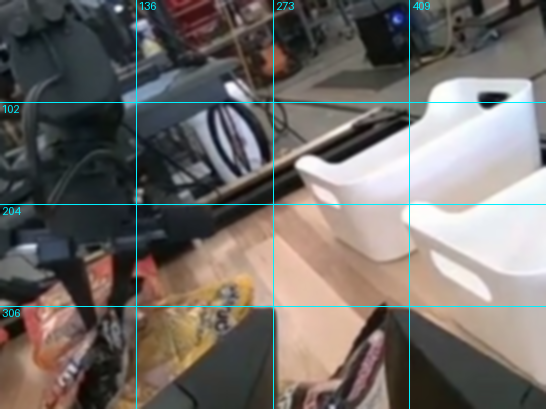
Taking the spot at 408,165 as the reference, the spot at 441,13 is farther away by 176.7 inches.
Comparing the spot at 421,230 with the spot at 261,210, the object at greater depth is the spot at 261,210.
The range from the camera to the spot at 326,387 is 12.0 inches.
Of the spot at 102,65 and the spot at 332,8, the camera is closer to the spot at 102,65.
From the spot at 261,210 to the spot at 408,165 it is 10.9 inches.
